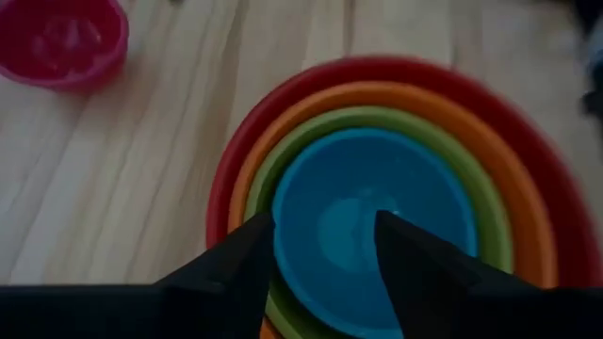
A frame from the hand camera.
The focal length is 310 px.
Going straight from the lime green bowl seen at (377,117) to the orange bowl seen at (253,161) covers 10 centimetres.
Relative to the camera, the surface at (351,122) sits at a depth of 24 centimetres.
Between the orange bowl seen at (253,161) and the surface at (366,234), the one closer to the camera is the orange bowl seen at (253,161).
